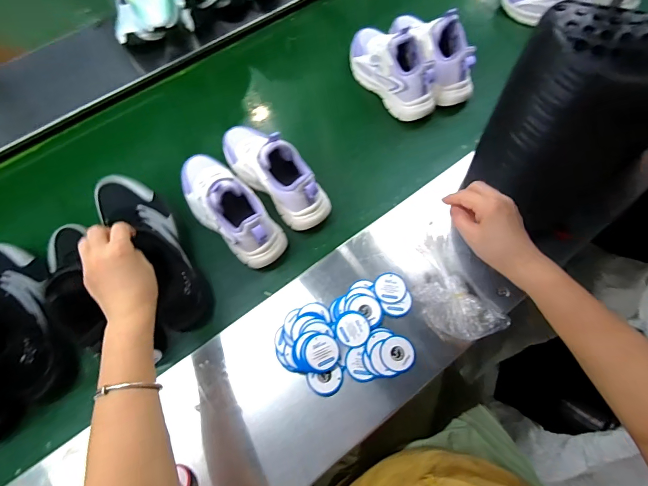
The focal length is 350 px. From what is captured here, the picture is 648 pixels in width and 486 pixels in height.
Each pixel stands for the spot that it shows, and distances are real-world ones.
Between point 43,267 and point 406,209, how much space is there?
0.59 meters

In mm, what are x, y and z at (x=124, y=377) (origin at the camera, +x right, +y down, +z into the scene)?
(-205, 139, 366)

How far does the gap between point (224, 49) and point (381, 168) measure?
0.46 meters

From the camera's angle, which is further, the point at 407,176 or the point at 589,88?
the point at 407,176

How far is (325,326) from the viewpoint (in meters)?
0.49

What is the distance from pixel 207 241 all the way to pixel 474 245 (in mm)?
432

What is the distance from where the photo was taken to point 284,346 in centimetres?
48.3

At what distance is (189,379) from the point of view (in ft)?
1.85

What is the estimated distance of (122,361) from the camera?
1.217 feet

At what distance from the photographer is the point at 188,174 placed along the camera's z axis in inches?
24.03

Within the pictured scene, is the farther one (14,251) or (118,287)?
(14,251)

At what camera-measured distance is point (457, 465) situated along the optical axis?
43.0 cm

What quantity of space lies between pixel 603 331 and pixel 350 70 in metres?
0.66

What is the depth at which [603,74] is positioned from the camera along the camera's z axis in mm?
350

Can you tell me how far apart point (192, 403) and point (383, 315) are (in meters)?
0.33

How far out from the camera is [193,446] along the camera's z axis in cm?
53.0

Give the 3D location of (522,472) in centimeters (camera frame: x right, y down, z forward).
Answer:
(29.7, 34.3, 50.3)

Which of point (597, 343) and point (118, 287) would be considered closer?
point (597, 343)

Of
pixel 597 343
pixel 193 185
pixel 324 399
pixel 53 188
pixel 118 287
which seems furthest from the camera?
pixel 53 188

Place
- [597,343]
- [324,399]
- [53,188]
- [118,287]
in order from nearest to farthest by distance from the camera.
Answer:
[597,343] < [118,287] < [324,399] < [53,188]

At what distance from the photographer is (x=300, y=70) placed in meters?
0.77

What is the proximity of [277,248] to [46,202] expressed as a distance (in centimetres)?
46.4

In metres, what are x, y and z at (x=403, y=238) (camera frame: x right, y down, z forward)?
(0.127, -0.006, 0.558)
